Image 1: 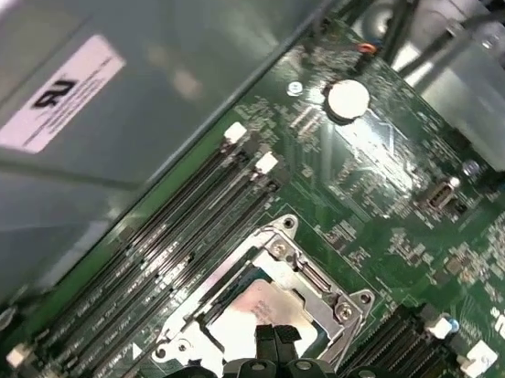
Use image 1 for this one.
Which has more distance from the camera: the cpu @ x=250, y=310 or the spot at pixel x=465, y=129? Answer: the spot at pixel x=465, y=129
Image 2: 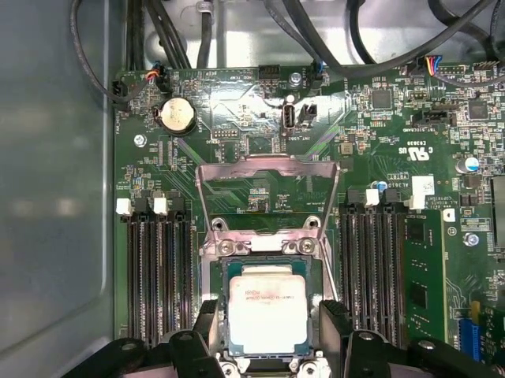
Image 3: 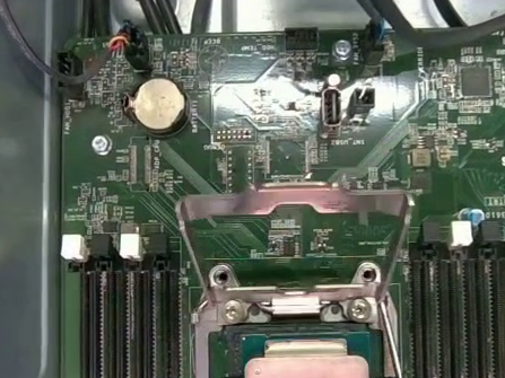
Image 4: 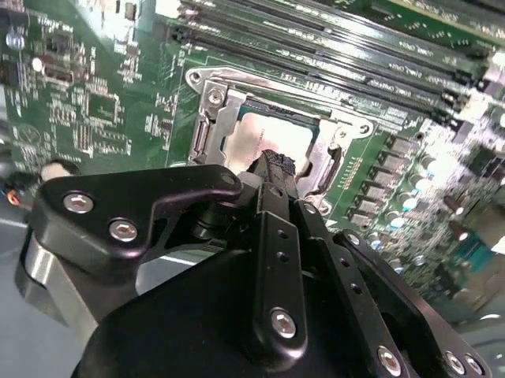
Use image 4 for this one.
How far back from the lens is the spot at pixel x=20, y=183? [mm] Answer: 180 millimeters
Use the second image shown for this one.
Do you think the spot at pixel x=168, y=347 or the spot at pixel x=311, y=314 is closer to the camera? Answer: the spot at pixel x=168, y=347
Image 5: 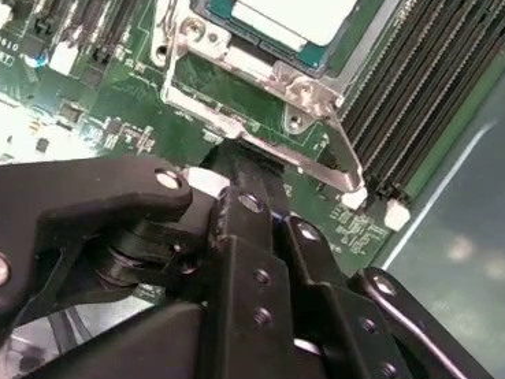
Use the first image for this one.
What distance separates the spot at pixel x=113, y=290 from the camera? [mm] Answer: 183 millimeters
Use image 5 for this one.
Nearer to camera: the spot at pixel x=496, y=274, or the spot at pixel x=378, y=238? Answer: the spot at pixel x=496, y=274
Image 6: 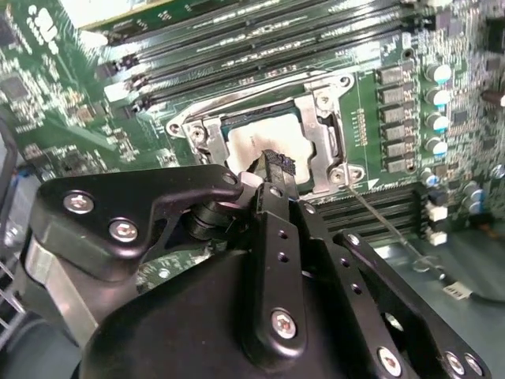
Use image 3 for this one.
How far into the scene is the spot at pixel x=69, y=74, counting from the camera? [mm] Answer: 179 millimeters
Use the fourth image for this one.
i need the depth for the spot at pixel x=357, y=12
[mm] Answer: 135 millimeters
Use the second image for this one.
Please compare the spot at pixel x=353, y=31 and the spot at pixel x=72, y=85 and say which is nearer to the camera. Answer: the spot at pixel x=72, y=85
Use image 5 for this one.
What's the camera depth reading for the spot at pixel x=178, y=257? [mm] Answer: 111 millimeters
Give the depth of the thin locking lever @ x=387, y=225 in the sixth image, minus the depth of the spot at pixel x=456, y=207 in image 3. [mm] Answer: 37 millimeters
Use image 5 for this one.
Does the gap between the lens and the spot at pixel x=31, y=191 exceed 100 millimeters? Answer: no
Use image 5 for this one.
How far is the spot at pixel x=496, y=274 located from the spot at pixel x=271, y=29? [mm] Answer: 110 millimeters
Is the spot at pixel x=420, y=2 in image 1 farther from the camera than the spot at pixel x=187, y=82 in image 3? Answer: yes
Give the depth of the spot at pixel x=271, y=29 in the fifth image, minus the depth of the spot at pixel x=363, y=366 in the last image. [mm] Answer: 125 millimeters
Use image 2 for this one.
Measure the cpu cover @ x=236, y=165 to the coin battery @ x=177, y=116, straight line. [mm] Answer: 45 millimeters
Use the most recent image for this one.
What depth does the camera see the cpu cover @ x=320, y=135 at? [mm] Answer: 165 millimeters
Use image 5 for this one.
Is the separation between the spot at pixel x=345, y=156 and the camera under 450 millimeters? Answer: yes
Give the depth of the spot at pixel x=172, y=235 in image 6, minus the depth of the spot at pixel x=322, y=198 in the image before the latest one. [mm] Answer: -122 millimeters
